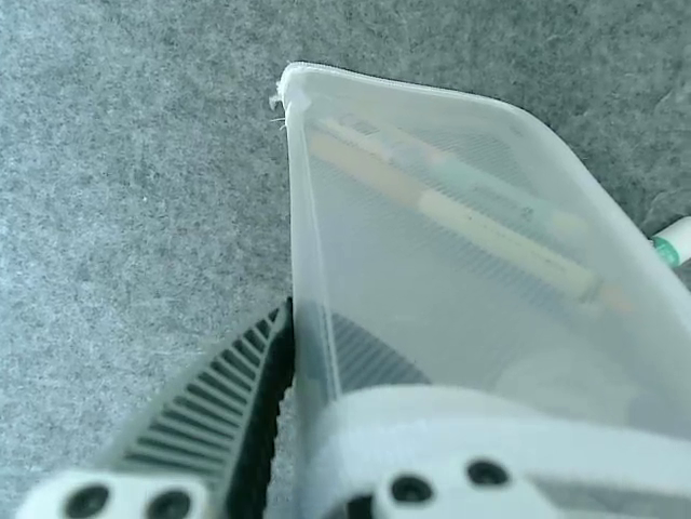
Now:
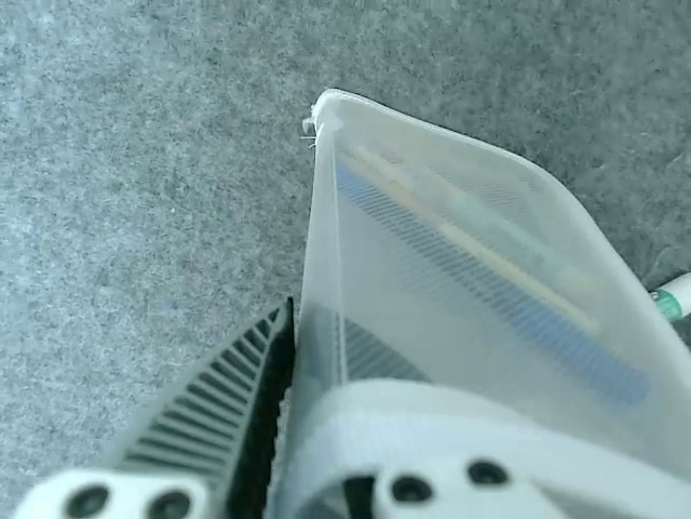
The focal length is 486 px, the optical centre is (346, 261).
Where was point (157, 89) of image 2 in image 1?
[115, 76]
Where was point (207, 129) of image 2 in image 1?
[171, 112]
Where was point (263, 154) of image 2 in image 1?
[231, 133]
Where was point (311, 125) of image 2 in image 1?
[278, 103]
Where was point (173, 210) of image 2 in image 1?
[145, 199]
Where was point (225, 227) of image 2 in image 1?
[199, 212]
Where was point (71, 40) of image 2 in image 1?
[23, 34]
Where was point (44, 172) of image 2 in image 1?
[13, 172]
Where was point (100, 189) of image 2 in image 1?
[70, 184]
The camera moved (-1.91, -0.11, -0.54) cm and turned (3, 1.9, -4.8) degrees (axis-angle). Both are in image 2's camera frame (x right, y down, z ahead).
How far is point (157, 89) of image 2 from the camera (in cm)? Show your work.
Match in image 1: (115, 76)
Lens distortion: small
With the camera's turn undone = (115, 76) rotated by (-3, -1.9, 4.8) degrees = (115, 83)
Parallax in x = 115 − 157 = -42 px
Pixels from centre = 115 − 346 = -231 px
Depth = (focal length × move right − pixels from centre × move ahead) ÷ parallax = (486 × (-1.91) − (-231) × (-0.54)) ÷ (-42) = (-928.26 − 124.74) ÷ (-42) = -1053 ÷ (-42) = 25.1 cm
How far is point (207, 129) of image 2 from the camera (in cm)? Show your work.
Match in image 1: (171, 112)
Lens distortion: small
With the camera's turn undone = (171, 112) rotated by (-3, -1.9, 4.8) degrees = (167, 123)
Parallax in x = 167 − 207 = -40 px
Pixels from centre = 167 − 346 = -179 px
Depth = (focal length × move right − pixels from centre × move ahead) ÷ parallax = (486 × (-1.91) − (-179) × (-0.54)) ÷ (-40) = (-928.26 − 96.66) ÷ (-40) = -1024.92 ÷ (-40) = 25.6 cm
